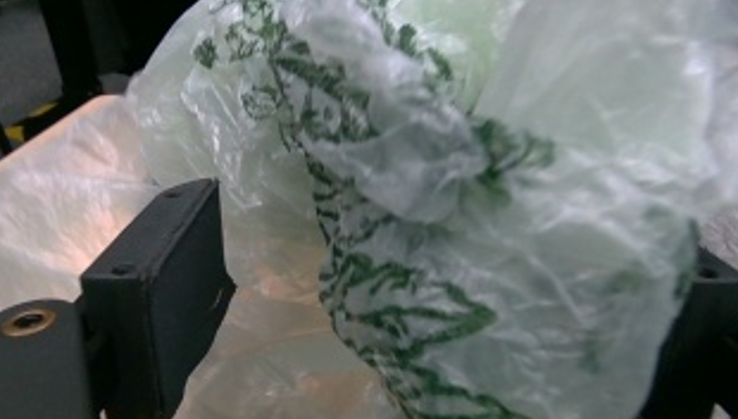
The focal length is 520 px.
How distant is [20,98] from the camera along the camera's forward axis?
1793 millimetres

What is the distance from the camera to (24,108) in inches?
68.68

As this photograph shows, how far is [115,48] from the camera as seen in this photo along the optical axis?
1615mm

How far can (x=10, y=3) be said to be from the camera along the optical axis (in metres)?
2.403
